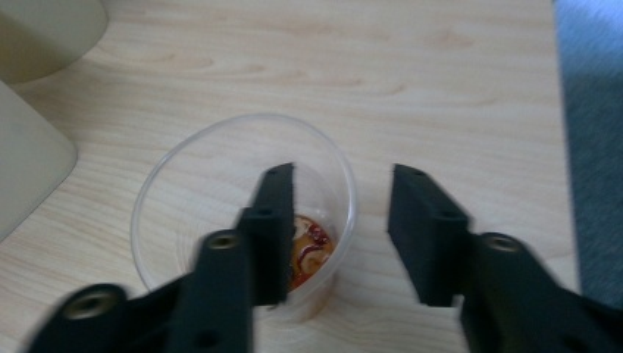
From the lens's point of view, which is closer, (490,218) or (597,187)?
(490,218)

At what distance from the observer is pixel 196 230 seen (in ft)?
0.61

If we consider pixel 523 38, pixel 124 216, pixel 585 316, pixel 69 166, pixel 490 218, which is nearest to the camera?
pixel 585 316

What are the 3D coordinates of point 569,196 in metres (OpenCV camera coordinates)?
(0.151, 0.012, 0.185)

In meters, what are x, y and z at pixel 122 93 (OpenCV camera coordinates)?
(-0.164, -0.072, 0.276)

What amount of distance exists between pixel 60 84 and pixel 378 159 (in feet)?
0.97

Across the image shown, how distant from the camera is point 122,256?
0.20 m

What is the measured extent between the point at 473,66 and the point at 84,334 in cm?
27.7

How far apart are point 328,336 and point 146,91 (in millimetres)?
243

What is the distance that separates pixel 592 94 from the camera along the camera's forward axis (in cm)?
100.3

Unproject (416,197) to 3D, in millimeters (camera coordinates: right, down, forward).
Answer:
(28, 6, 86)

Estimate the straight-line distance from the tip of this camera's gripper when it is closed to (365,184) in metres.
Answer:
0.10

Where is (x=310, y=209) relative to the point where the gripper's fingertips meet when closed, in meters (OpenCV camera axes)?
(-0.009, 0.014, 0.087)

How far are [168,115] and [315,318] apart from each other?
0.19 meters

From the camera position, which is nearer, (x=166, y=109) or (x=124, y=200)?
(x=124, y=200)

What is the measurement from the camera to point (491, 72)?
0.792 feet

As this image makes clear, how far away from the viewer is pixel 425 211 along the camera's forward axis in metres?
0.08

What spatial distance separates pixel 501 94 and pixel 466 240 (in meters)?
0.20

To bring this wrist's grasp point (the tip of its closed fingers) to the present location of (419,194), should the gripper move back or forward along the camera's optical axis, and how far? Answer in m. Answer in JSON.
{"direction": "back", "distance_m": 0.026}

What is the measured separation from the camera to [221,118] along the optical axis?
9.72 inches

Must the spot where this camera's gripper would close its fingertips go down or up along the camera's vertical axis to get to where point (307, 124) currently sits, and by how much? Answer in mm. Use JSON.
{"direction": "up", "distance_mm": 44}

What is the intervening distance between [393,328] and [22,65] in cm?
37.1

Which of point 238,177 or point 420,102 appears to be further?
point 420,102

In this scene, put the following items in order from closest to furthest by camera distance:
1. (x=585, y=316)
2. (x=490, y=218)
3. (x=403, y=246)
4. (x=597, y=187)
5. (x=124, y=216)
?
(x=585, y=316) → (x=403, y=246) → (x=490, y=218) → (x=124, y=216) → (x=597, y=187)

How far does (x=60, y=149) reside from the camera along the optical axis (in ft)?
0.74

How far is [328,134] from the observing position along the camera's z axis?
0.23 m

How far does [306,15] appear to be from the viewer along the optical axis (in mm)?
306
